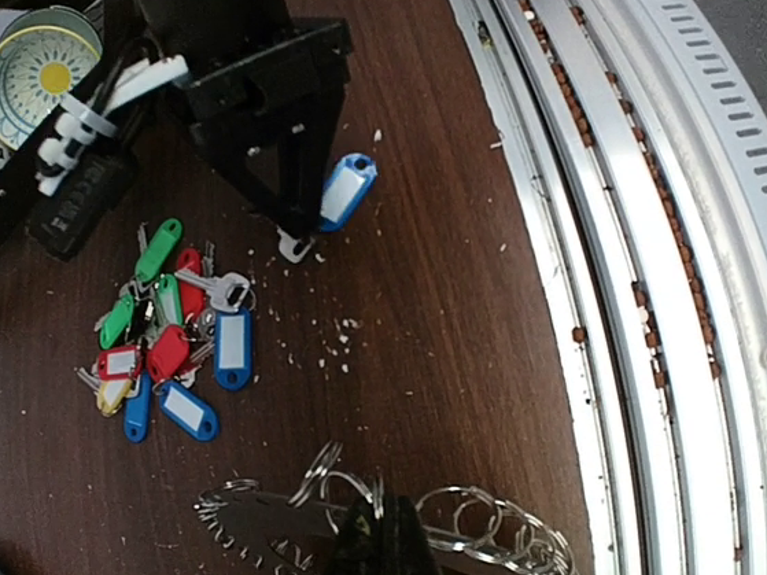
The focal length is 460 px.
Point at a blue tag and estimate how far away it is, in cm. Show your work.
Position in the image: (354, 176)
Edges: (321, 230), (365, 156)
Size in pixels = sqrt((365 - 321)^2 + (230 - 156)^2) = 86 px
Physical size ≈ 4.9 cm
Distance = focal length * physical size / size in pixels = 460 * 4.9 / 86 = 26.2 cm
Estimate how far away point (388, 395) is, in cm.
22.0
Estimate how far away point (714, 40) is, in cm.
20.6
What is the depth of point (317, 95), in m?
0.172
